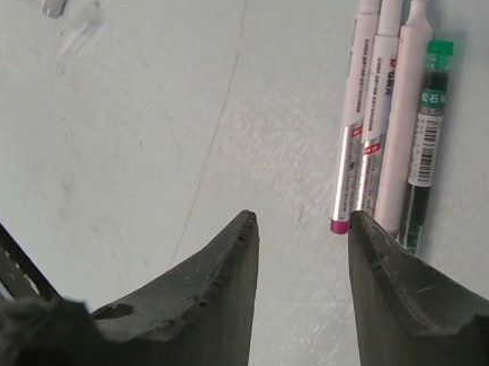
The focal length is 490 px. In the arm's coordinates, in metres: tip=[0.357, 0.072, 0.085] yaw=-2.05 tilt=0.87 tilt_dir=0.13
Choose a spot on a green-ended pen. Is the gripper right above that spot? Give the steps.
Green-ended pen: pixel (427, 134)
Where the gripper would land: (394, 177)
Offset right in the picture ≈ 0.014 m
Offset up in the picture ≈ 0.019 m
Picture right, in the arm's axes = (cos(yaw), sin(yaw)) = (cos(-2.05), sin(-2.05)) = (-0.461, -0.887)
Picture up, in the arm's axes = (-sin(yaw), cos(yaw)) = (0.887, -0.461)
Move = offset right * picture right + offset up * picture up = 0.014 * (-0.461, -0.887) + 0.019 * (0.887, -0.461) = (0.010, -0.021) m
Target = tip + move = (0.357, 0.072) + (0.010, -0.021) = (0.367, 0.051) m
Distance to move = sqrt(0.010^2 + (-0.021)^2) = 0.023 m
Lined up (within 0.02 m)? 0.023 >= 0.02, so no
